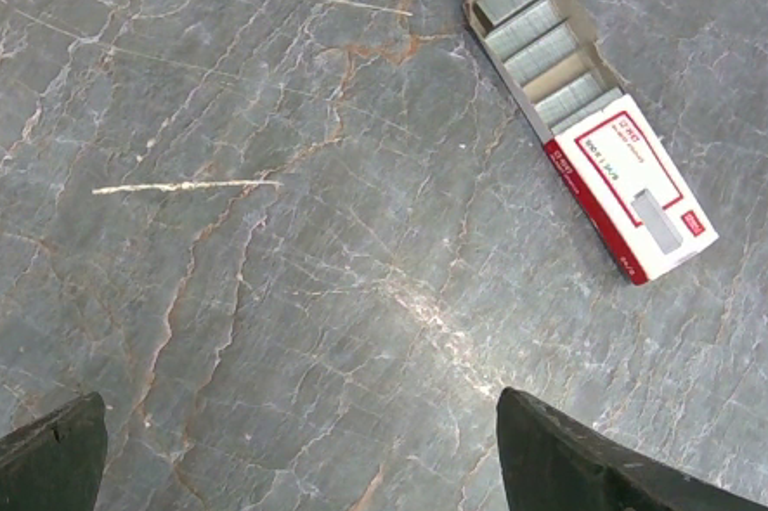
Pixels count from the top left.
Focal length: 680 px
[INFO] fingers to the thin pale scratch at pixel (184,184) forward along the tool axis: 124 millimeters.
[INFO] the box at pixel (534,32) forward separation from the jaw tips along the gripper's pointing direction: 191 millimeters.
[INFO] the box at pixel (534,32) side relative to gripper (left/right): Right.
